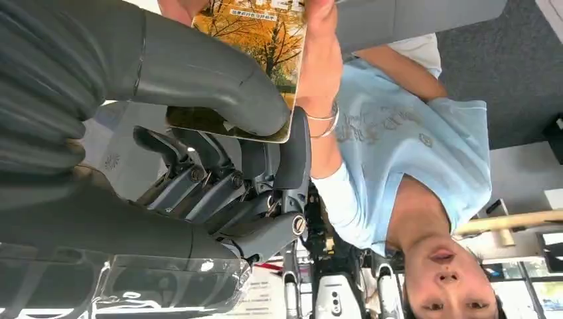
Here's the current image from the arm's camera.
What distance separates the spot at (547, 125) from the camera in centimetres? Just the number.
217.7

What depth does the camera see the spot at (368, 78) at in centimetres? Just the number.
72.5

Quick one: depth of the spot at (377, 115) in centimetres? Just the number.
69.9

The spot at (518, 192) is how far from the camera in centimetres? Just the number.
217.1

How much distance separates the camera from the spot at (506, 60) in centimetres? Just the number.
152.5

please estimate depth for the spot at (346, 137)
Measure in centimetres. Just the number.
68.7

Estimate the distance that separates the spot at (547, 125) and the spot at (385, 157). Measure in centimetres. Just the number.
236.5

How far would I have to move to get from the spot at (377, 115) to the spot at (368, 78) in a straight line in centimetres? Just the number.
10.5

